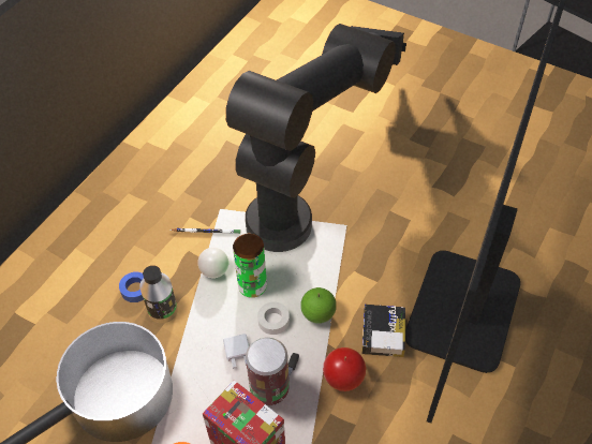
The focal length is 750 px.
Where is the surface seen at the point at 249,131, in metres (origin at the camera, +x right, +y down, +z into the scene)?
(-0.074, -0.144, 1.199)

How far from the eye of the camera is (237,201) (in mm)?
1518

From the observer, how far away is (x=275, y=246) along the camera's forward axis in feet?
4.659

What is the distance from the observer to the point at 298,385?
127.4 centimetres

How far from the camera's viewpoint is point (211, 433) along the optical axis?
3.674 feet

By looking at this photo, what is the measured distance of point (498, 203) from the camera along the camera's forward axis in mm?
868

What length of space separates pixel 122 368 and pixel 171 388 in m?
0.101

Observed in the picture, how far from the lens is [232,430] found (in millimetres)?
1060

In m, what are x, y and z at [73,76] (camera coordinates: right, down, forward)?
(-0.419, -0.274, 1.433)

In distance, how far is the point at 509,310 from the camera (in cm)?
134.7

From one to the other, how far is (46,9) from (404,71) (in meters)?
0.810

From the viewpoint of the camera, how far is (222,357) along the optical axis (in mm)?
1308

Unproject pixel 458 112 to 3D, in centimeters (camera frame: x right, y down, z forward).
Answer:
(36.0, -24.3, 166.3)

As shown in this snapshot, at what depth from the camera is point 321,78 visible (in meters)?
1.254

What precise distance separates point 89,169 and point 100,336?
466mm
